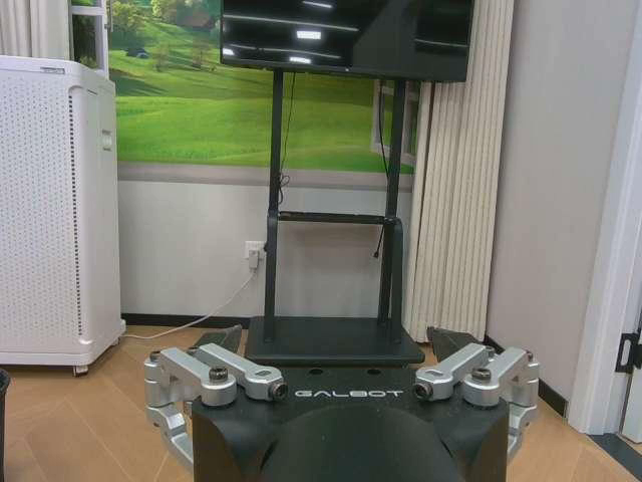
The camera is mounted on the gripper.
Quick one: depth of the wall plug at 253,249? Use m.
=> 1.82 m
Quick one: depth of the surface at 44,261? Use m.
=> 1.28 m
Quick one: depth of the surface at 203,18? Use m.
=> 1.66 m
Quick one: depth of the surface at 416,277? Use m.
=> 1.75 m
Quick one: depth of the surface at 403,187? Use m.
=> 1.82 m
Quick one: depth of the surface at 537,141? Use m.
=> 1.50 m
